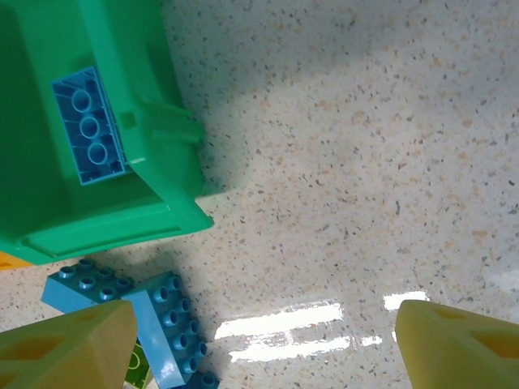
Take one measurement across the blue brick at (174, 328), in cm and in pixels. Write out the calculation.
Physical size ≈ 3.5 cm
Opposite edges: (140, 342), (194, 320)
Size in the image = √((194 − 140)² + (342 − 320)²) = 58 px
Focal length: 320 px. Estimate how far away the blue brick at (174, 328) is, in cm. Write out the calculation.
Distance from the camera = focal length × physical size / size in the image = 320 × 3.5 / 58 = 19.3 cm
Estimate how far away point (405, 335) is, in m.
0.088
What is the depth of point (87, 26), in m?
0.122
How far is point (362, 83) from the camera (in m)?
0.176
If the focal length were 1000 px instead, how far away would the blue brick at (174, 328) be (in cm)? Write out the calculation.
Distance from the camera = focal length × physical size / size in the image = 1000 × 3.5 / 58 = 60.3 cm
